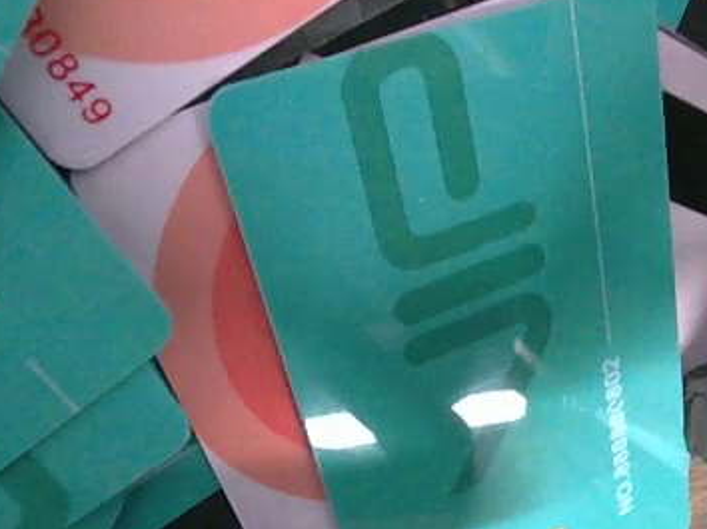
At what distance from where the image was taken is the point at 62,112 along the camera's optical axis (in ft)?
0.236

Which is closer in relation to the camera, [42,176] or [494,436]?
[42,176]

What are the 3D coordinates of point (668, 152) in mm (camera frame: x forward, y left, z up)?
(102, -42, 15)

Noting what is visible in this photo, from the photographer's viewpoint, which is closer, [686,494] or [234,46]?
[234,46]

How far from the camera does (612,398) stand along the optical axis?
0.343 ft

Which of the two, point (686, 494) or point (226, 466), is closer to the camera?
point (226, 466)

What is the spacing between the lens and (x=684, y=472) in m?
0.114

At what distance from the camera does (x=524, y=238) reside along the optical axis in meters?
0.093

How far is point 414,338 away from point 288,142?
2.7 centimetres

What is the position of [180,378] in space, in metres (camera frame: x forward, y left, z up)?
(0.083, 0.018, -0.012)

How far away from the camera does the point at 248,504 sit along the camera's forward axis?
0.090 metres

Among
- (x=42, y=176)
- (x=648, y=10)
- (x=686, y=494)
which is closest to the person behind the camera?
(x=42, y=176)

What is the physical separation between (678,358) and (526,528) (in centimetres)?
3.2

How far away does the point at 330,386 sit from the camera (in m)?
0.088

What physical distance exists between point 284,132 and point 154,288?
0.066 feet

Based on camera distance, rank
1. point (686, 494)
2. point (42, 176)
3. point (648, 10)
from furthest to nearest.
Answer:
point (686, 494) > point (648, 10) > point (42, 176)

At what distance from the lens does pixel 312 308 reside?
8.5cm

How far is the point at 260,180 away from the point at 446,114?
2.1cm

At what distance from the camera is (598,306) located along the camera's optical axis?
0.326 ft

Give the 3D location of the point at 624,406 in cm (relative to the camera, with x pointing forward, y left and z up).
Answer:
(10.6, -3.8, -2.0)

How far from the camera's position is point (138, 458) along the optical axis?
0.079m

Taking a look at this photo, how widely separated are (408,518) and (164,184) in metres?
0.051

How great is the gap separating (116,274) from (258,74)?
2.4 centimetres
